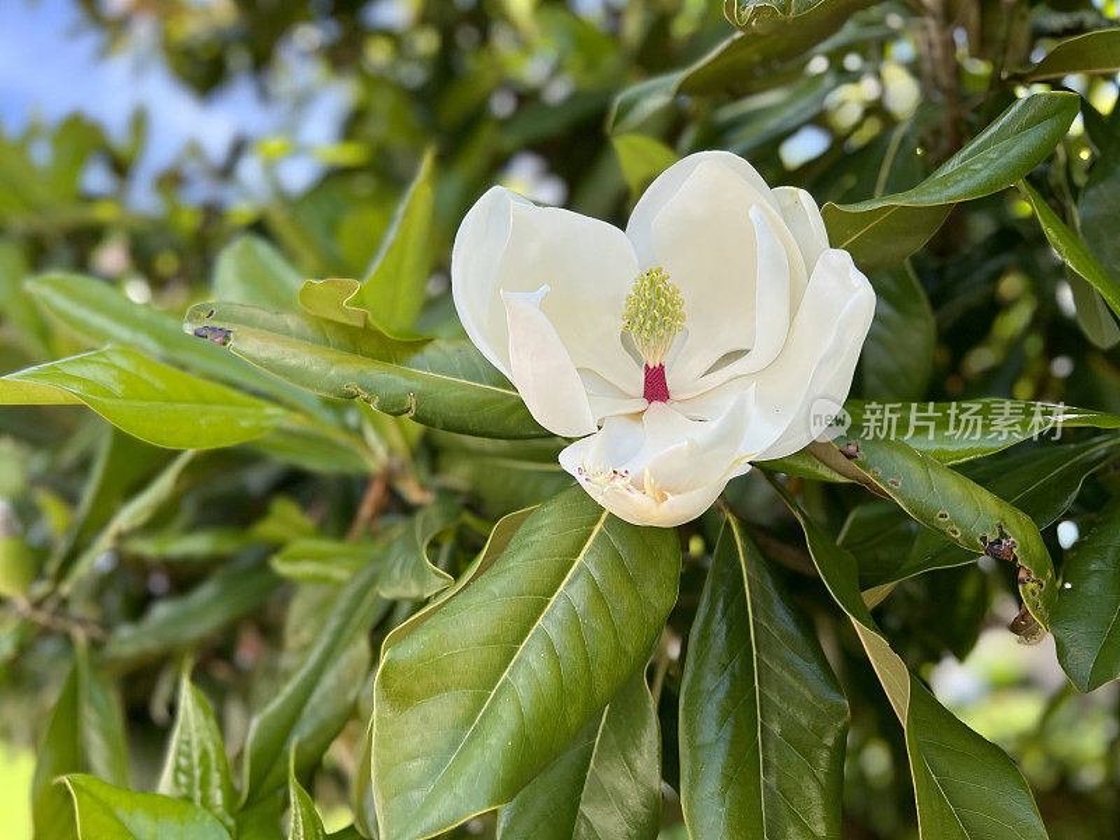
1. Please tell me the depth of the white petal at (814, 359) as seen from the camera.
58.6 cm.
2. What depth would a depth sensor at the camera report for the magnolia petal at (709, 265)?
64.7 cm.
3. Where along the depth axis is the yellow-green stamen cone, counting from the camera?
63.5 cm.
4. Estimate the true distance between the green leaf at (378, 368) and the magnolia petal at (709, 265).
15.0 cm.
5. What is the distance between the white magnolia flower at (665, 328) and the white petal at (814, 359), measured point to point?
7.5 cm.
6. Depth to the white magnolia flower, please.
63.5 cm.
7. What's the depth to the green leaf at (378, 368)?
63.9 cm.
